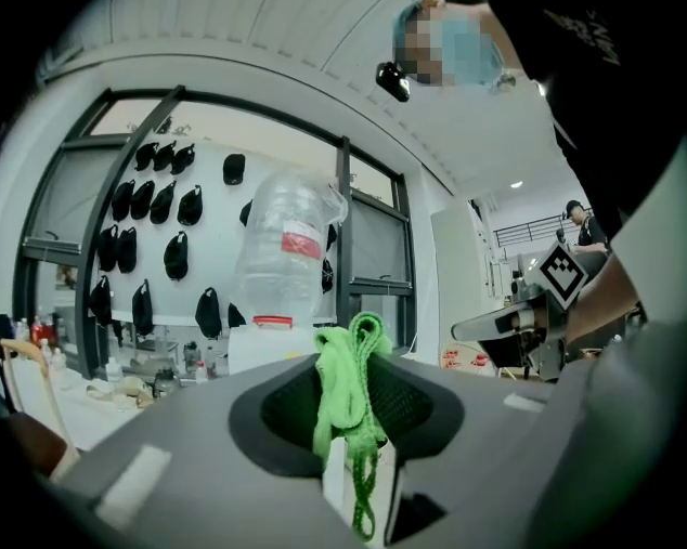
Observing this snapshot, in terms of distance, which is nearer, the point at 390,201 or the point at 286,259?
the point at 286,259

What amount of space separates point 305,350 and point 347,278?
84.3 cm

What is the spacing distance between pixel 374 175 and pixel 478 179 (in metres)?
1.932

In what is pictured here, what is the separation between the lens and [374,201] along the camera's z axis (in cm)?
148.9

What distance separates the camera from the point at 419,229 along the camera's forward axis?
166.2 centimetres

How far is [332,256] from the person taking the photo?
121.7 centimetres

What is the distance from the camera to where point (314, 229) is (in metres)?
0.476

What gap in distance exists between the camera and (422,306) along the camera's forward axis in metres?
1.549

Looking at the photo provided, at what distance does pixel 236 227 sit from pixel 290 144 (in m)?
0.900

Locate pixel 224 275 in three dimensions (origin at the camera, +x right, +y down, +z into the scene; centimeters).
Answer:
(-68.4, 0.7, 82.1)

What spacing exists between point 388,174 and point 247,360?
89.09 inches

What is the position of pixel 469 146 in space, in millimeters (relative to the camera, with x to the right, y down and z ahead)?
(1681, -1701, 1506)

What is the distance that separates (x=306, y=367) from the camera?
0.278 feet

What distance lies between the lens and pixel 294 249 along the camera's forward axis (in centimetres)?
41.7

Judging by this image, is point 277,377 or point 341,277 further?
point 341,277

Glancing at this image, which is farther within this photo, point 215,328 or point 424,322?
point 424,322

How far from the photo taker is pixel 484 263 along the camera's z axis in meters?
1.272

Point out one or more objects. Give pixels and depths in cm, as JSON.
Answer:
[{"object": "green cloth", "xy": [349, 376], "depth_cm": 9.1}]
